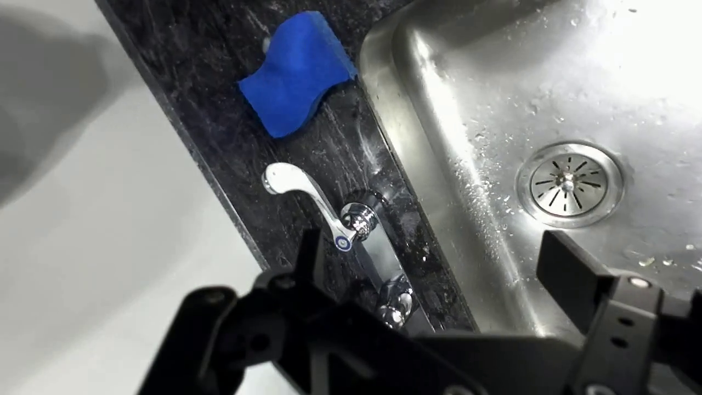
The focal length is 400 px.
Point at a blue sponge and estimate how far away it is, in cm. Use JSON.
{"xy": [308, 65], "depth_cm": 36.4}
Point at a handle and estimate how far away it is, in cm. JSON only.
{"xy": [283, 177], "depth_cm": 34.6}
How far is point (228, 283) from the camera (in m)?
0.370
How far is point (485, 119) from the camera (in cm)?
48.5
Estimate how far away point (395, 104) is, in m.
0.435
